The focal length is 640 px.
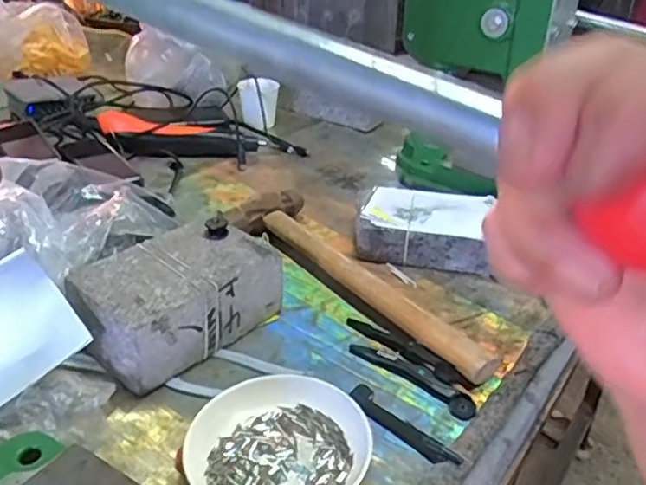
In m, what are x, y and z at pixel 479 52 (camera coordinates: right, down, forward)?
(0.171, -0.208, 0.699)

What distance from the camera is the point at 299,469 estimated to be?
16.28 inches

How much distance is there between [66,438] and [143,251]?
15.9 centimetres

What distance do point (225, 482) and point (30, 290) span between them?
191 millimetres

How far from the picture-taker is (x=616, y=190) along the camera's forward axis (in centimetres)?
12.9

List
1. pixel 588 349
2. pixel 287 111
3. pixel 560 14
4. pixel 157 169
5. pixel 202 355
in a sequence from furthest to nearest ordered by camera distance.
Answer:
pixel 287 111, pixel 157 169, pixel 560 14, pixel 202 355, pixel 588 349

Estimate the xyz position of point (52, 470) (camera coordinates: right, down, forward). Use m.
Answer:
(-0.148, 0.125, 0.349)

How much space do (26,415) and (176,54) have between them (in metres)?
0.654

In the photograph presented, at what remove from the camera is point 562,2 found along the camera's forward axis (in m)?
0.632

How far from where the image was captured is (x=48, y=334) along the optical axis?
0.444m

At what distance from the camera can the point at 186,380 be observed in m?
0.483

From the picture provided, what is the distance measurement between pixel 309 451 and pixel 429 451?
0.260 ft

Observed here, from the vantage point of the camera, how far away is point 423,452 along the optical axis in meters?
0.425

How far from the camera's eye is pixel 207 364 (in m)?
0.500

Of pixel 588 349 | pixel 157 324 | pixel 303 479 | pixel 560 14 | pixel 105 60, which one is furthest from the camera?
pixel 105 60

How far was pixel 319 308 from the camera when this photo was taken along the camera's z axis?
0.562m

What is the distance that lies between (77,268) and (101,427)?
0.132 m

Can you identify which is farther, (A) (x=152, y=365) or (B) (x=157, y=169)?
(B) (x=157, y=169)

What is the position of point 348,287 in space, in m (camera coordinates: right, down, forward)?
(0.023, 0.040, 0.573)

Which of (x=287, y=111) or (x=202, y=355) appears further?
(x=287, y=111)

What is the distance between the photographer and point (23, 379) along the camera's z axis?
429mm

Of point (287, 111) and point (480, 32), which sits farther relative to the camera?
point (287, 111)

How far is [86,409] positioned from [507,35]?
53.4cm
